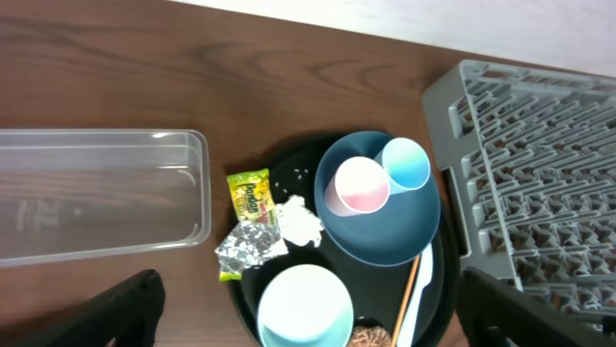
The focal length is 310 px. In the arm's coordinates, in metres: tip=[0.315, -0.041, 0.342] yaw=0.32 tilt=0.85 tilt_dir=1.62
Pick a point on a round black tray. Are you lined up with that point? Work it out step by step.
Round black tray: pixel (375, 294)
Spot straight below the gripper: (231, 287)
Offset right in the image: about 0.207 m
Offset up in the image: about -0.008 m
Image right, in the arm's axes = (cos(yaw), sin(yaw)) = (cos(0.32), sin(0.32)) = (0.949, 0.315)
Image up, in the arm's axes = (-sin(yaw), cos(yaw)) = (-0.315, 0.949)
Move = offset right * image right + offset up * image up = 0.207 * (0.949, 0.315) + (-0.008) * (-0.315, 0.949) = (0.199, 0.058) m
Target = tip + move = (0.315, -0.041) + (0.199, 0.058) = (0.514, 0.017) m
Length of the move = sqrt(0.199^2 + 0.058^2) = 0.207 m
Lined up (within 0.02 m)? 0.207 >= 0.02, so no
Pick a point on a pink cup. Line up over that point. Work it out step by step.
Pink cup: pixel (358, 187)
Spot straight below the gripper: (231, 287)
Offset right in the image: about 0.154 m
Offset up in the image: about 0.130 m
Image right, in the arm's axes = (cos(yaw), sin(yaw)) = (cos(0.32), sin(0.32)) = (0.949, 0.315)
Image up, in the arm's axes = (-sin(yaw), cos(yaw)) = (-0.315, 0.949)
Move = offset right * image right + offset up * image up = 0.154 * (0.949, 0.315) + 0.130 * (-0.315, 0.949) = (0.105, 0.172) m
Target = tip + move = (0.315, -0.041) + (0.105, 0.172) = (0.420, 0.131) m
Length of the move = sqrt(0.105^2 + 0.172^2) = 0.202 m
Lined up to begin with (within 0.02 m)? 0.202 >= 0.02, so no
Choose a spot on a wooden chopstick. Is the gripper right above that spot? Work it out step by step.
Wooden chopstick: pixel (416, 261)
Spot straight below the gripper: (231, 287)
Offset right in the image: about 0.276 m
Offset up in the image: about 0.039 m
Image right, in the arm's axes = (cos(yaw), sin(yaw)) = (cos(0.32), sin(0.32)) = (0.949, 0.315)
Image up, in the arm's axes = (-sin(yaw), cos(yaw)) = (-0.315, 0.949)
Move = offset right * image right + offset up * image up = 0.276 * (0.949, 0.315) + 0.039 * (-0.315, 0.949) = (0.250, 0.124) m
Target = tip + move = (0.315, -0.041) + (0.250, 0.124) = (0.565, 0.083) m
Length of the move = sqrt(0.250^2 + 0.124^2) = 0.279 m
Lined up (within 0.02 m)? 0.279 >= 0.02, so no
